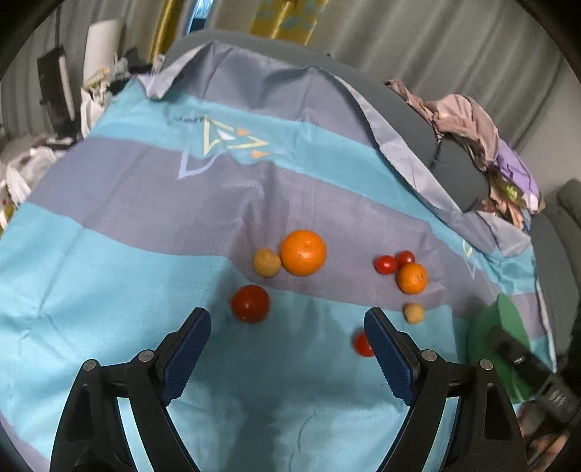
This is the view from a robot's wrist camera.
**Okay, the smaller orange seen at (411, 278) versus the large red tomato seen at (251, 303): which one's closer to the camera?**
That would be the large red tomato.

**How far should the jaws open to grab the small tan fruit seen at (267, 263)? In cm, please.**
My estimate is 3 centimetres.

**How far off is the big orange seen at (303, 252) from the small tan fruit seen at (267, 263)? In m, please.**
0.04 metres

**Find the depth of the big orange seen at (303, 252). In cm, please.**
21 centimetres or so.

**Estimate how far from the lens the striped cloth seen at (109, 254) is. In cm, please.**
16 centimetres from the camera.

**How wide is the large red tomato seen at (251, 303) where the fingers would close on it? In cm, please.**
Around 3 centimetres, I'd say.

